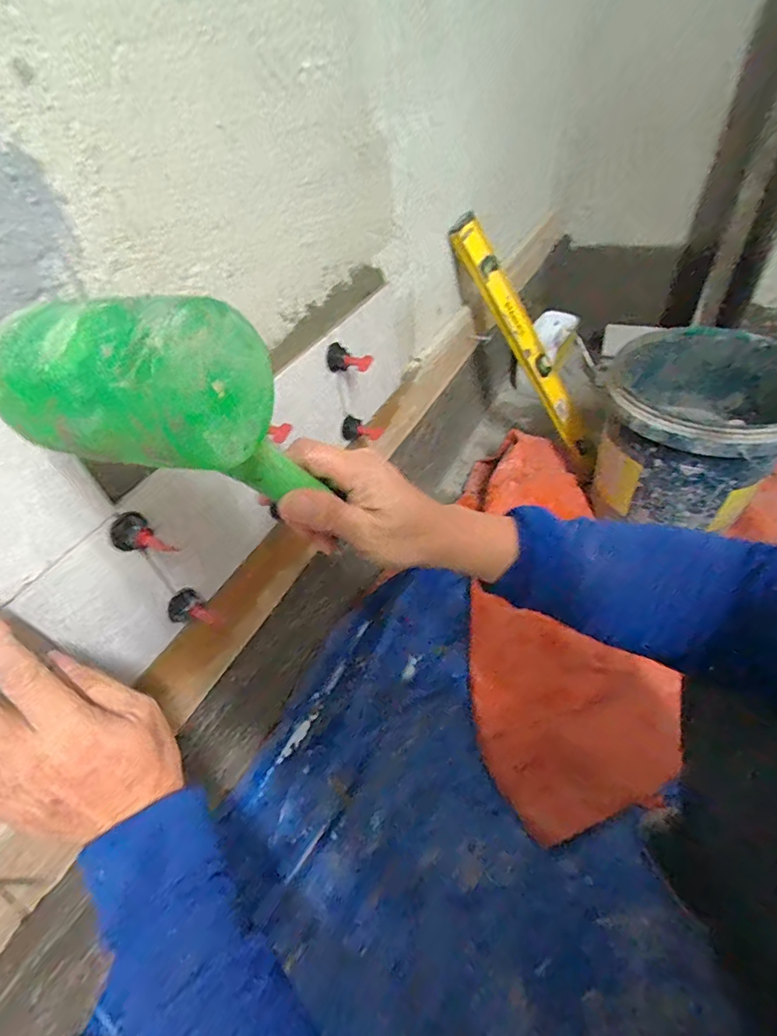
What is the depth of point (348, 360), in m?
0.528
